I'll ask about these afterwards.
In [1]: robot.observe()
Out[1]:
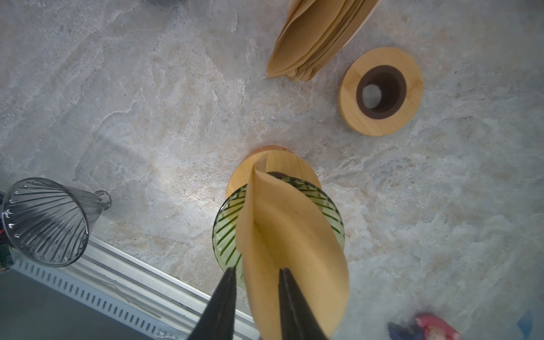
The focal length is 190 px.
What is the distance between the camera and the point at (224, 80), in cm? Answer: 27.5cm
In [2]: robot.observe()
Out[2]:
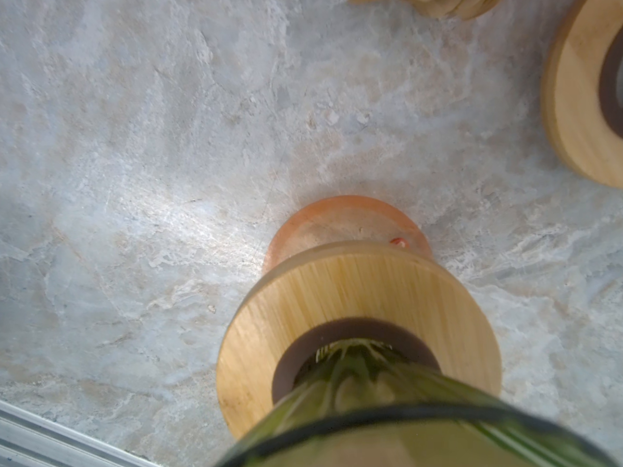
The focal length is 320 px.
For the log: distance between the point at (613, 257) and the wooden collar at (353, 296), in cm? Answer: 19.4cm
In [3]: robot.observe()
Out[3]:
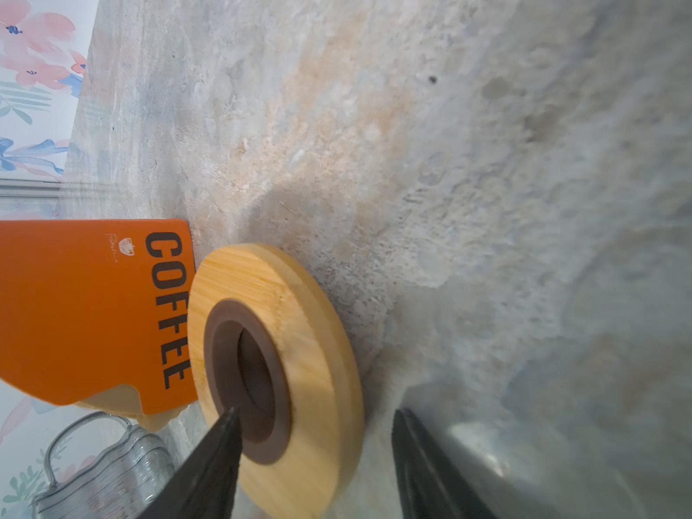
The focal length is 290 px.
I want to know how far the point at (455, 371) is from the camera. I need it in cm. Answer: 8.7cm
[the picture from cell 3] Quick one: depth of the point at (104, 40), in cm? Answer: 26.1cm
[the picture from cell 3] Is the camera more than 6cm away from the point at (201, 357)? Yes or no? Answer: yes
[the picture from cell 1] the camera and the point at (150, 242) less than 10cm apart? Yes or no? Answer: no
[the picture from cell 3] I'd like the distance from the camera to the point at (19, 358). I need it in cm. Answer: 10.9cm
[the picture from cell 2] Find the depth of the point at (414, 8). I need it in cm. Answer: 16.0cm
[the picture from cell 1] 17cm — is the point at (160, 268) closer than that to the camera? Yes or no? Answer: no
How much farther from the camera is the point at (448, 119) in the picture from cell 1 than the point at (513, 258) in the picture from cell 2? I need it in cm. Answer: 7.4cm
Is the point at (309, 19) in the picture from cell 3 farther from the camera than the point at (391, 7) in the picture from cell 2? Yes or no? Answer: no
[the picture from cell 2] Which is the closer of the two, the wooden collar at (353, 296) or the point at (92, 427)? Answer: the wooden collar at (353, 296)
